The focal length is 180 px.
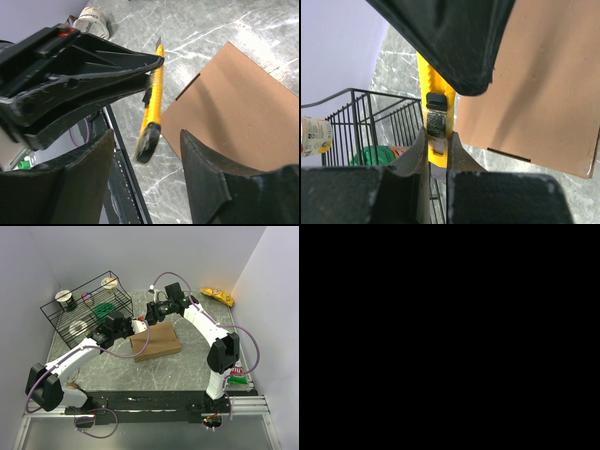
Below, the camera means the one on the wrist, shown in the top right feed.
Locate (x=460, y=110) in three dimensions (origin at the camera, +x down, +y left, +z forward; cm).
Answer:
(-0.4, -1.6, 29.4)

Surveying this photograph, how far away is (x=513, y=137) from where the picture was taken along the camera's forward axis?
9.61 inches

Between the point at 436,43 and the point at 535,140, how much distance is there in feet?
0.678

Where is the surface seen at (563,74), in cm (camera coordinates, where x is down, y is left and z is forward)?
(-4.6, -13.6, 21.5)

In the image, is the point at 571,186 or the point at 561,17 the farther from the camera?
the point at 571,186

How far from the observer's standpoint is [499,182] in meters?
0.032

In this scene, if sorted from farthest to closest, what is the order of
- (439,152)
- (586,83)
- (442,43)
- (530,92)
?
(530,92) → (586,83) → (439,152) → (442,43)

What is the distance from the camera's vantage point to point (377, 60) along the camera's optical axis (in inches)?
21.12

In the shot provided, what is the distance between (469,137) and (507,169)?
0.092m

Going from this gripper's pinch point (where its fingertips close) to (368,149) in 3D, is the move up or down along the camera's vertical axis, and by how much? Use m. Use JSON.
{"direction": "down", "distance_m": 0.047}

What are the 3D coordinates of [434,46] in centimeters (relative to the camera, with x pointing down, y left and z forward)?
(-2.4, 0.6, 6.7)

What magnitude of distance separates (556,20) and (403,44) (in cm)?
36.5

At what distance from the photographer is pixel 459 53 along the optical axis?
0.069 m

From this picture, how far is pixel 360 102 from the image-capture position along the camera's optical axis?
1.847 ft

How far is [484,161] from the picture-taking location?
33.1 centimetres

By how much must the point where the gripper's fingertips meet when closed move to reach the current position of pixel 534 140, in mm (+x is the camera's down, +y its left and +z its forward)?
(17, -113, 80)

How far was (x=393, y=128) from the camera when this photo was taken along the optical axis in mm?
473

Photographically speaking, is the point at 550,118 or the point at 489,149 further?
the point at 489,149

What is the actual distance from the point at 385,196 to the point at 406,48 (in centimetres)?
48.5

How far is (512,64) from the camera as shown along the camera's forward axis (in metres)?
0.251

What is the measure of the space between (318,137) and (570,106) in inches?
16.00

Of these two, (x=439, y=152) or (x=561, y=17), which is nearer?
(x=439, y=152)

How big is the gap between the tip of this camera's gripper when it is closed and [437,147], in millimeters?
45

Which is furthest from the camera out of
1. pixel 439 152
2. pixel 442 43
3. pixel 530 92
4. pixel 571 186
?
pixel 571 186

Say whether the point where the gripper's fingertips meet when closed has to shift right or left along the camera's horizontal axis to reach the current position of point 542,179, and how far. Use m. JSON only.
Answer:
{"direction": "right", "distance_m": 0.023}

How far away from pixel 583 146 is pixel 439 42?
0.698 ft

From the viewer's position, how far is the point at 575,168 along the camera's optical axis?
203mm
